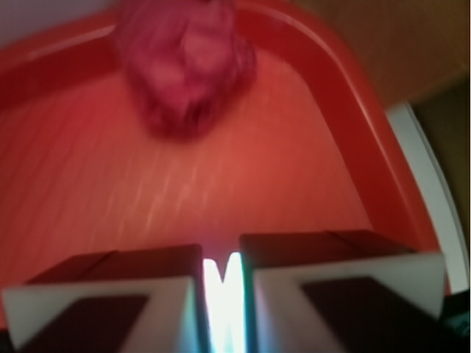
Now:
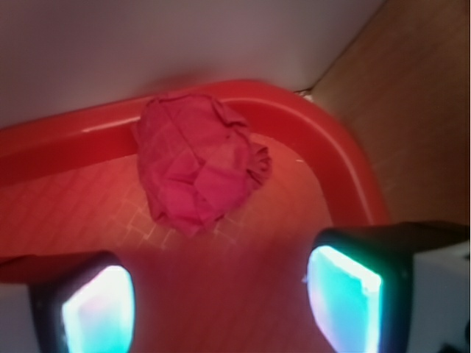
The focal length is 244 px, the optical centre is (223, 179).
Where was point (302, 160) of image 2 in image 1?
[289, 66]
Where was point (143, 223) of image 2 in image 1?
[132, 139]
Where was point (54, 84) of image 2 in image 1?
out of view
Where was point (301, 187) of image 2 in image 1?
[290, 92]
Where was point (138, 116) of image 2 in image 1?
[113, 24]
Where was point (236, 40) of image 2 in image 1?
out of view
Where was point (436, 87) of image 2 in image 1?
out of view
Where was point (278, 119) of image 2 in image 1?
[260, 22]
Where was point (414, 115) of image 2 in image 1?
out of view
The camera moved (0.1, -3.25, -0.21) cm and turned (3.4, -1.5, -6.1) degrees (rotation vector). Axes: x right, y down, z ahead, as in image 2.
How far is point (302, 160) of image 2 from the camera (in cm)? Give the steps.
Same point in image 1: (289, 66)
Lens distortion: small
With the camera's turn undone = (289, 66) rotated by (-3.4, 1.5, 6.1) degrees = (305, 90)
Shift in y = 90 - 160 = -70 px
Pixels from centre = 90 - 179 = -89 px
Depth = (focal length * move down - pixels from centre * move ahead) / shift = (244 * (-3.25) - (-89) * (-0.21)) / (-70) = (-793 - 18.69) / (-70) = -811.69 / (-70) = 11.6 cm
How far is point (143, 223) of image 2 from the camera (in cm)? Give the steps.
Same point in image 1: (132, 139)
Lens distortion: small
With the camera's turn undone = (132, 139) rotated by (-3.4, 1.5, 6.1) degrees = (144, 145)
Shift in y = 145 - 223 = -78 px
Pixels from centre = 145 - 179 = -34 px
Depth = (focal length * move down - pixels from centre * move ahead) / shift = (244 * (-3.25) - (-34) * (-0.21)) / (-78) = (-793 - 7.14) / (-78) = -800.14 / (-78) = 10.3 cm
